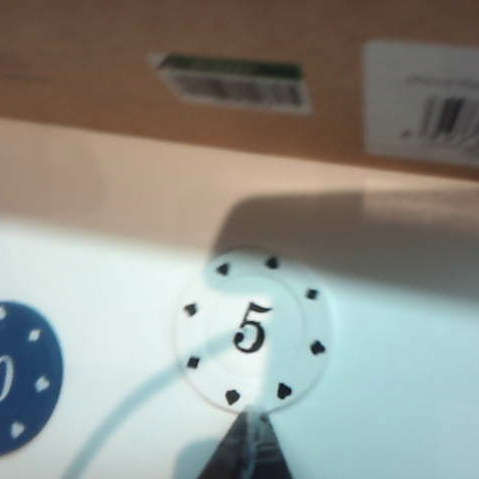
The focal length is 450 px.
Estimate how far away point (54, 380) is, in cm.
11.5
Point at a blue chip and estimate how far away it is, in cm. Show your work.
Location: (16, 381)
Edges: (16, 303), (16, 448)
Apparent size = 448 - 303 = 145 px
Real size ≈ 3.6 cm
Depth = focal length · real size / apparent size = 450 · 3.6 / 145 = 11.2 cm
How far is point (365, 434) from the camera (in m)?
0.102
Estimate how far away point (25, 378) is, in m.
0.116
